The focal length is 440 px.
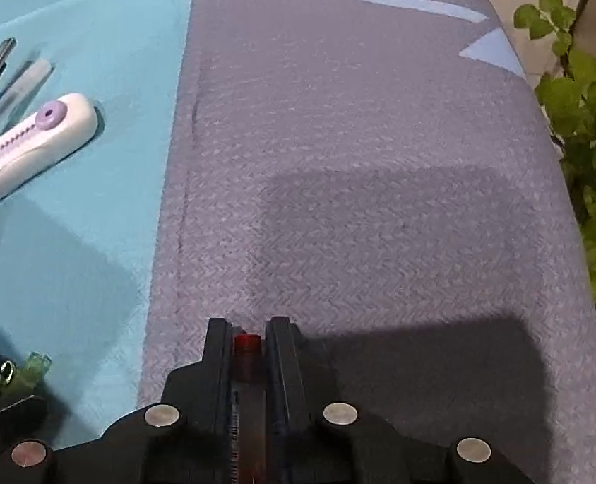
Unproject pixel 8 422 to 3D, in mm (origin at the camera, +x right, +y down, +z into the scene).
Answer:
(-89, 59, 107)

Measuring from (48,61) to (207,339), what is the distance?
0.195 metres

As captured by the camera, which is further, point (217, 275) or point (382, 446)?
point (217, 275)

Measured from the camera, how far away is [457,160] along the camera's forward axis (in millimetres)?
149

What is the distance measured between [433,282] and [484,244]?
0.075ft

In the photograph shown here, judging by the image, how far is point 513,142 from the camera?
0.493 ft

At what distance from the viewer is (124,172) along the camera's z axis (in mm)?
161

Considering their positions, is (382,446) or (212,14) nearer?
(382,446)

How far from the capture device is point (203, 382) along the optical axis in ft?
0.299

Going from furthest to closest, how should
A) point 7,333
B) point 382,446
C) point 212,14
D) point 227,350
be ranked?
point 212,14 > point 7,333 > point 227,350 > point 382,446

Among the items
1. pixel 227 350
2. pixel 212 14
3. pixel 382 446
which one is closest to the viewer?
pixel 382 446

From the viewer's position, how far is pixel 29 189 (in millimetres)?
163

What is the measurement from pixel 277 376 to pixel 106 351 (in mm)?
68

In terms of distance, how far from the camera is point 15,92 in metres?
0.184

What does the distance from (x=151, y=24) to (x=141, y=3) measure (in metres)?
0.026

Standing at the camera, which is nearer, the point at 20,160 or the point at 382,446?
the point at 382,446

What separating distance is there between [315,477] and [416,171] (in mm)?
110

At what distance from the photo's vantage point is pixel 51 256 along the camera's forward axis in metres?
0.149

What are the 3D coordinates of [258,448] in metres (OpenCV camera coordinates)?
(-0.010, 0.058, 0.113)

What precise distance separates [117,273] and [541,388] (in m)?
0.146

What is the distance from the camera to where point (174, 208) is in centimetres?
15.2

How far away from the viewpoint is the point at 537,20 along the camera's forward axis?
0.393 metres

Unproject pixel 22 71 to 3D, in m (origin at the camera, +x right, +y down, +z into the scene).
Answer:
(-0.157, -0.098, 0.201)
